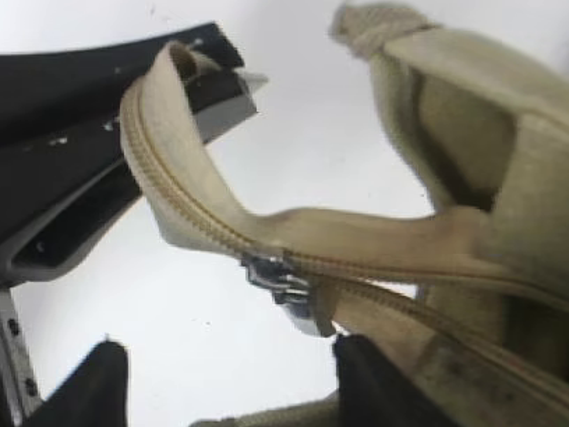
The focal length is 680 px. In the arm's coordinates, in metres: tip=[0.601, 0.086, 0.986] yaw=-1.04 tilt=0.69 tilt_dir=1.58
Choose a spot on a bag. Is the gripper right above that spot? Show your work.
Bag: pixel (499, 395)
Where the gripper would land: (506, 266)
Gap right in the image ≈ 0.039 m
Gap up in the image ≈ 0.000 m
Image right, in the arm's axes = (cos(yaw), sin(yaw)) = (cos(-1.04), sin(-1.04)) = (0.506, -0.862)
Image up, in the arm's axes = (-sin(yaw), cos(yaw)) = (0.862, 0.506)
Move = gap right · image right + gap up · image up = 0.039 · (0.506, -0.862) + 0.000 · (0.862, 0.506) = (0.020, -0.034) m
Target = tip + move = (0.601, 0.086) + (0.020, -0.034) = (0.621, 0.052) m
Distance to move = √(0.020² + (-0.034)²) = 0.039 m
Lined up (within 0.02 m)? 0.039 ≥ 0.02, so no
